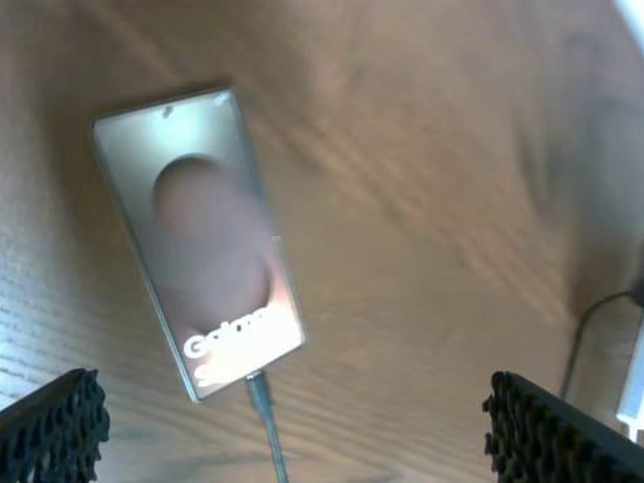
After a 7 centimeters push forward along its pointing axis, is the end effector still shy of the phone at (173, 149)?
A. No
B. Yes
B.
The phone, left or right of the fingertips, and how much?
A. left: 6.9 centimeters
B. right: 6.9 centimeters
A.
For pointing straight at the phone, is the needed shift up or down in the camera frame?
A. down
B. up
B.
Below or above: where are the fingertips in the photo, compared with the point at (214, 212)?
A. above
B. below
B.
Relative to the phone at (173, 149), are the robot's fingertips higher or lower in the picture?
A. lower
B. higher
A.
